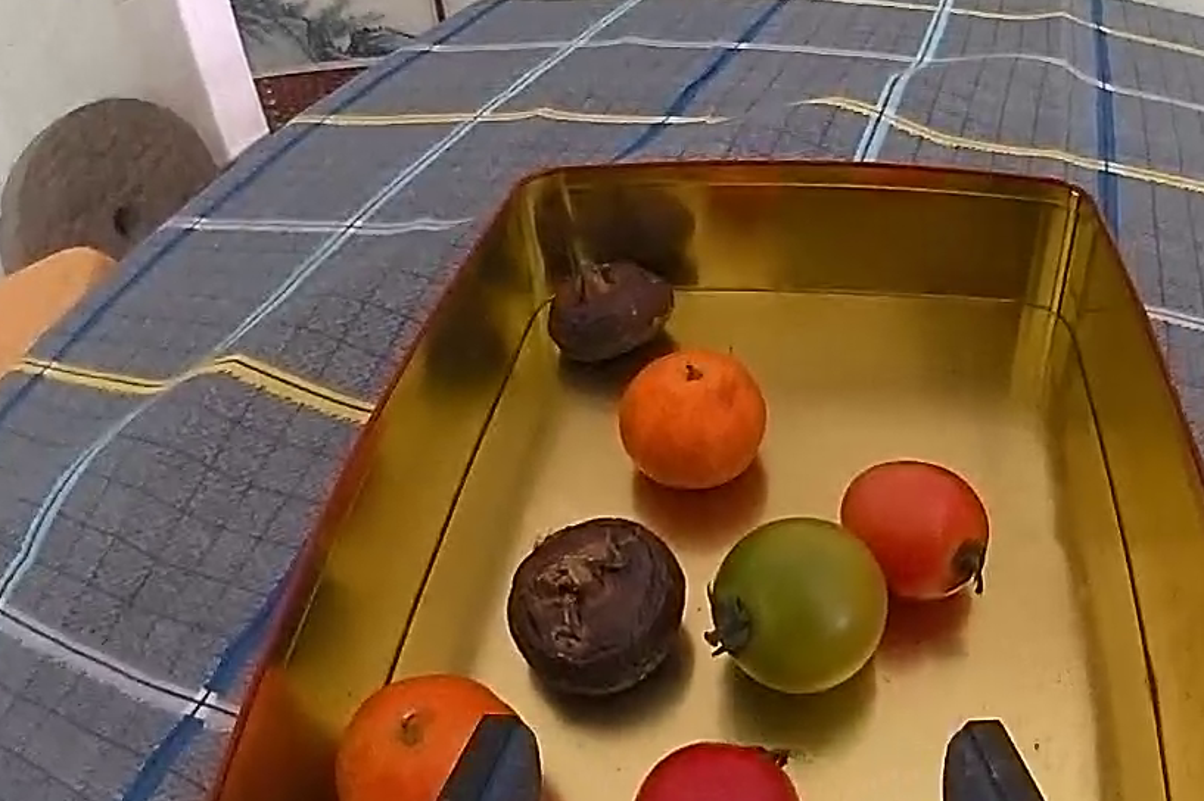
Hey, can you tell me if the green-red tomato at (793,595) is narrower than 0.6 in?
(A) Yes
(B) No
(B) No
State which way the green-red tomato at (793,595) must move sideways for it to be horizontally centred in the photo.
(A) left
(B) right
(A) left
